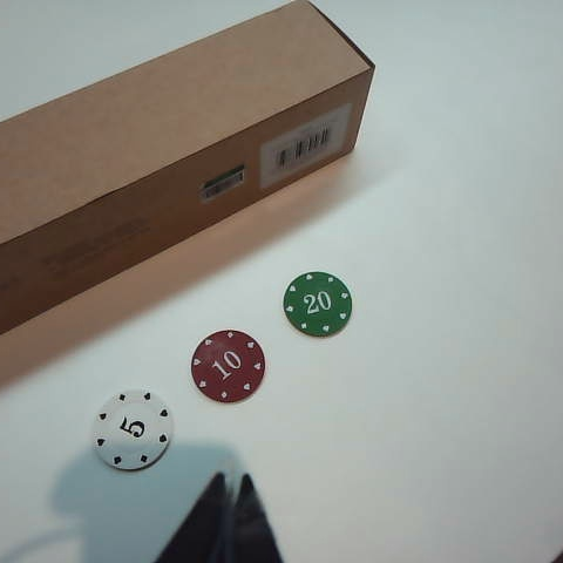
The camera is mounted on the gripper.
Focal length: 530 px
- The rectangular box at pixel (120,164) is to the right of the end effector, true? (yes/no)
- no
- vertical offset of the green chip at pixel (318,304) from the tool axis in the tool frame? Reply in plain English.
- In the gripper's own frame, the vertical correction needed to align with the green chip at pixel (318,304) is 7.6 cm down.
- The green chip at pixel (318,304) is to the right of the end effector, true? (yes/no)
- yes
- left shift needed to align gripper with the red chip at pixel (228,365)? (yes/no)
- yes
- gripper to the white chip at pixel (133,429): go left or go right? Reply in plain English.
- The side of the gripper that the white chip at pixel (133,429) is on is the left.
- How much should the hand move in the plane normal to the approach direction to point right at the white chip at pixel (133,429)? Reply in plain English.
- The sideways and vertical offset from the gripper's axis to the white chip at pixel (133,429) is 6.6 cm left and 11.4 cm down.
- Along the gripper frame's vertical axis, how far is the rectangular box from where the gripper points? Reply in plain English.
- According to the wrist camera, the rectangular box sits relative to the claw's center line at 0.6 cm up.
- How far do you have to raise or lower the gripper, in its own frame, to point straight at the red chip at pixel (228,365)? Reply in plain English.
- For the arm to point straight at the red chip at pixel (228,365), its up/down shift in the end effector's frame is 9.6 cm down.
